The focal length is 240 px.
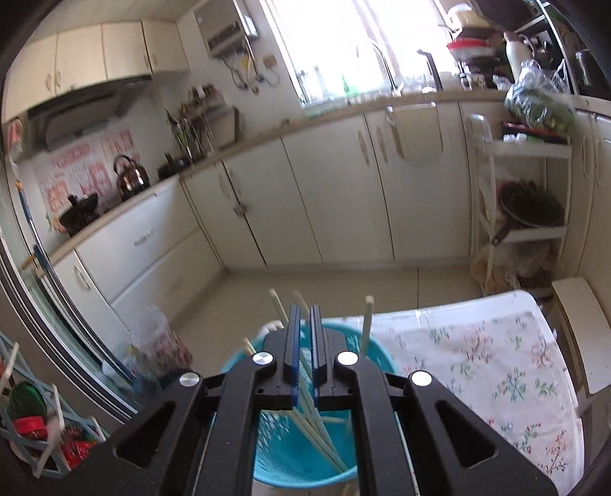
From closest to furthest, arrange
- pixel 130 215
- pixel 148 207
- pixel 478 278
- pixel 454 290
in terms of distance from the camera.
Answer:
1. pixel 478 278
2. pixel 454 290
3. pixel 130 215
4. pixel 148 207

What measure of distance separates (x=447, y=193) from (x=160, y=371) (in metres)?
1.474

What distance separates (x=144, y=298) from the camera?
1.035 meters

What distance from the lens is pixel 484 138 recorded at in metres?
0.455

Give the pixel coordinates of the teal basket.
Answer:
(302,462)

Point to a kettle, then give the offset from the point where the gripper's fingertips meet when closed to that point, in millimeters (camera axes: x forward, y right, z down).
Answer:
(128, 179), offset (999, -1132, -522)

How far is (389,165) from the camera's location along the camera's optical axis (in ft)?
2.712

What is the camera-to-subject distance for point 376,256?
109.2 centimetres

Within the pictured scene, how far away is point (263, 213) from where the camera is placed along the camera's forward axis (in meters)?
1.194

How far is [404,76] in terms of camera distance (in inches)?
39.41

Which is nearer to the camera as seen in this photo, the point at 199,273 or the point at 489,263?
the point at 489,263

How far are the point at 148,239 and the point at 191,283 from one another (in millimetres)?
397

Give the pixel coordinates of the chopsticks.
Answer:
(303, 390)

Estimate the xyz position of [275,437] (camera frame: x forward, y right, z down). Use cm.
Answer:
(18.2, -3.1, 18.1)

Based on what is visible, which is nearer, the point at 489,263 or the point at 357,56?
the point at 489,263

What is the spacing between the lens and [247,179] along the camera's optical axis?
43.52 inches

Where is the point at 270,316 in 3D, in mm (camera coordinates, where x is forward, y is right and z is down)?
(1109, -169, 294)

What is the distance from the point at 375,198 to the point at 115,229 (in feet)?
4.095

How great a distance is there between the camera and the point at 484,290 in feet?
2.337

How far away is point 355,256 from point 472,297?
592mm
